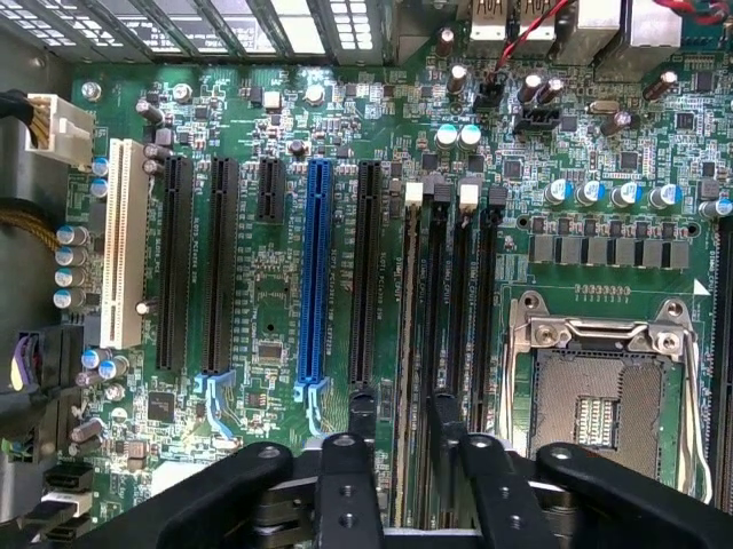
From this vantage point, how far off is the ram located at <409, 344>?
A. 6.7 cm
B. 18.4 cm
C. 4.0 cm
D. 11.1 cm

B

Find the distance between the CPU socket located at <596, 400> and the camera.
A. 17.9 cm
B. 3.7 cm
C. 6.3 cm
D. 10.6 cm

A

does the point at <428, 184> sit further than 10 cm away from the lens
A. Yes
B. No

A

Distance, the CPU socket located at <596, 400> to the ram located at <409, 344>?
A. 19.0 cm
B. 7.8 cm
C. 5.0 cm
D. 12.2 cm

B

